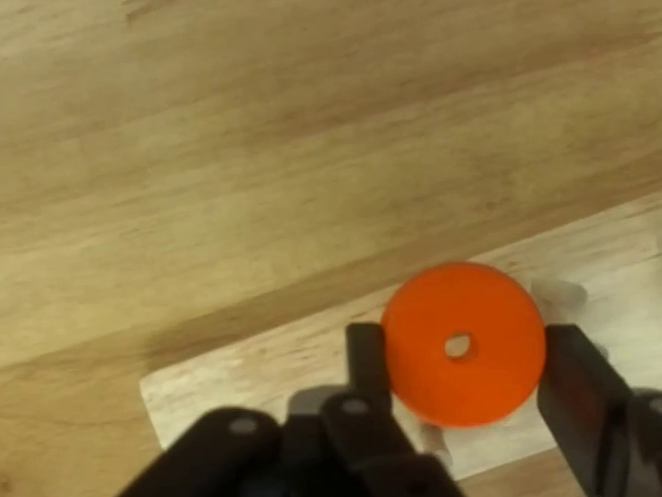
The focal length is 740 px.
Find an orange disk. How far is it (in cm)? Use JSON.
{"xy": [486, 350], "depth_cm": 15.7}
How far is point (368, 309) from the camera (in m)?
0.201
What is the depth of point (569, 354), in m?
0.151
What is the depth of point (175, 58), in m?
0.199
